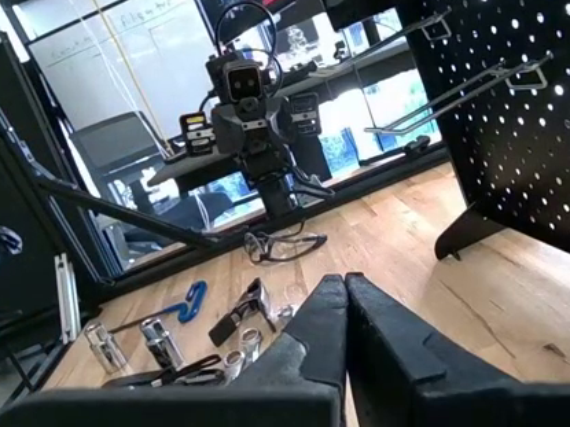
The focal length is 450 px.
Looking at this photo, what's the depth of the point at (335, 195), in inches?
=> 30.5 in
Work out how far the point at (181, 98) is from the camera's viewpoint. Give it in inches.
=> 110.2 in
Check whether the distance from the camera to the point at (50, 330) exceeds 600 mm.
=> yes
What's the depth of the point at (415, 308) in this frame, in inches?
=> 16.3 in
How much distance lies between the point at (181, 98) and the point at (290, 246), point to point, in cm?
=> 234.3 cm
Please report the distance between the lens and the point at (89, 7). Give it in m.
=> 2.802 m
